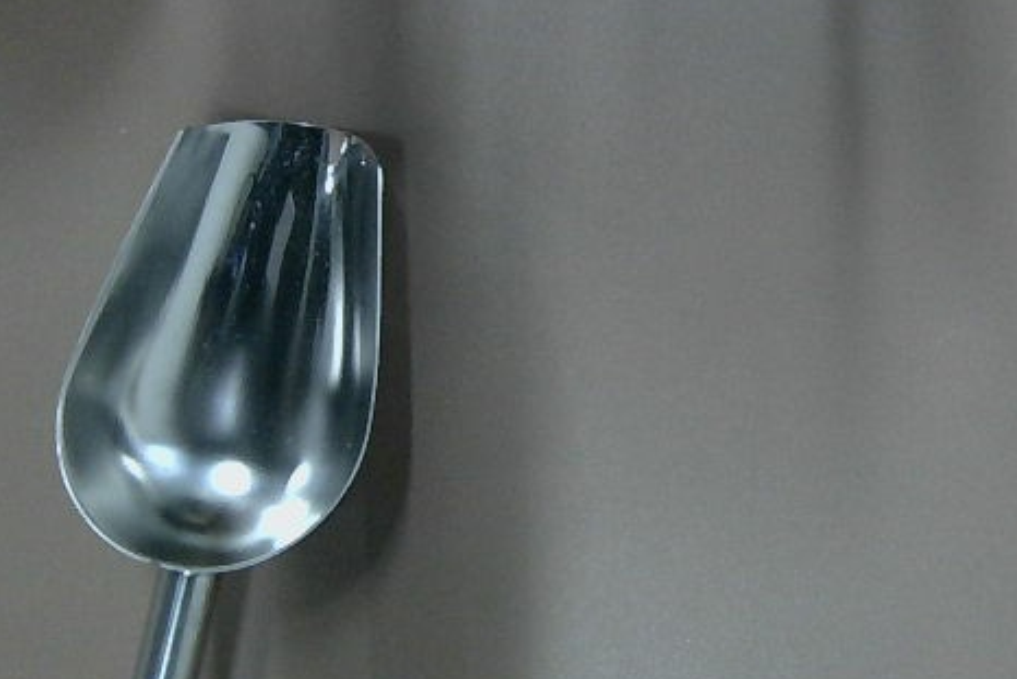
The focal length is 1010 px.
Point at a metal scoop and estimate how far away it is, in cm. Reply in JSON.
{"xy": [228, 361], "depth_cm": 26.9}
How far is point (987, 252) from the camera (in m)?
0.292
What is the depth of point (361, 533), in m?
0.304
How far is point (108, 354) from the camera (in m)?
0.270
